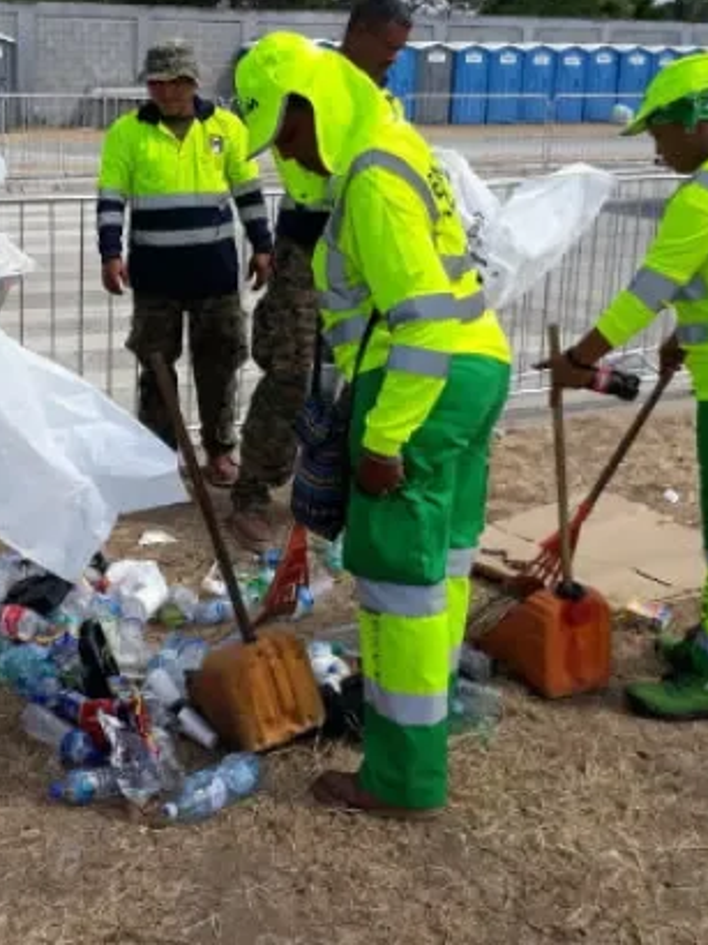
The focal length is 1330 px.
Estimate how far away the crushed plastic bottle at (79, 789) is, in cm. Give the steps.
Endpoints: (49, 790), (117, 785)
True size ~ 18.1 cm
Apparent size = sqrt((117 - 49)**2 + (790 - 785)**2) = 68 px
Distance from the camera = focal length * true size / apparent size = 1330 * 18.1 / 68 = 354.0 cm
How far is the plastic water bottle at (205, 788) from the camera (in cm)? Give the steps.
Endpoints: (161, 814), (261, 765)
True size ~ 29.3 cm
Apparent size = sqrt((261 - 161)**2 + (814 - 765)**2) = 111 px
Distance from the camera = focal length * true size / apparent size = 1330 * 29.3 / 111 = 351.1 cm
